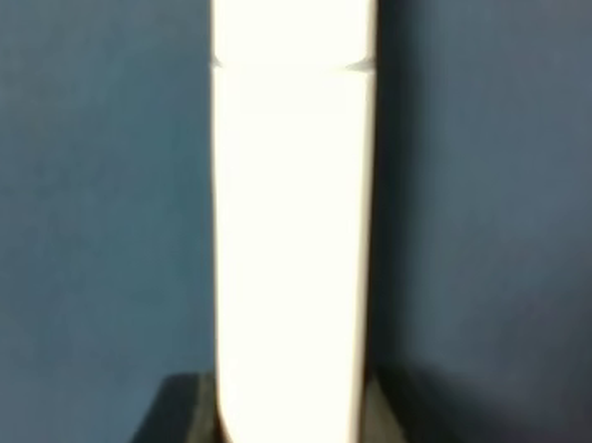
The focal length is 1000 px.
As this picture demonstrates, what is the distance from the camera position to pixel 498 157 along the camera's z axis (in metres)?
0.127

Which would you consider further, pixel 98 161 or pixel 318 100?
pixel 98 161

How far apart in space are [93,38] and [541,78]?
0.183 ft

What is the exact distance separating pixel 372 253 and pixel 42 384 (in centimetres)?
5.1

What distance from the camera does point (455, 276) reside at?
13.1 centimetres

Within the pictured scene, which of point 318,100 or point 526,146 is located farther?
point 526,146

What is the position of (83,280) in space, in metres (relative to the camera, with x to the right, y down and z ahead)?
(-0.029, 0.008, 0.135)

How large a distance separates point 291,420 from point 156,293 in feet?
0.113

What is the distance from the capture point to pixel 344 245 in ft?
0.348

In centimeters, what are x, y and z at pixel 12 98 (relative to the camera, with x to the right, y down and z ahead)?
(-3.7, -1.6, 12.8)

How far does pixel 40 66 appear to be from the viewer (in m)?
0.127

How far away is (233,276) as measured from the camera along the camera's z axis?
0.108 metres

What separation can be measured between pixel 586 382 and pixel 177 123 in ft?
0.207

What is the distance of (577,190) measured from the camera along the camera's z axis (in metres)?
0.128

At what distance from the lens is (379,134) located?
0.122m

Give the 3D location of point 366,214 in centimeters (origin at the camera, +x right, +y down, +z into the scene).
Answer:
(0.8, -0.1, 10.8)

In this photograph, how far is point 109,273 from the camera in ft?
0.441

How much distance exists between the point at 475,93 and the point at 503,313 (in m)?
0.029

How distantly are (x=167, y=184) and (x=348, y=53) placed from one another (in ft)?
0.122

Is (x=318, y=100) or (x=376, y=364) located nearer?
(x=318, y=100)

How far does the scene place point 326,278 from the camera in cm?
10.6
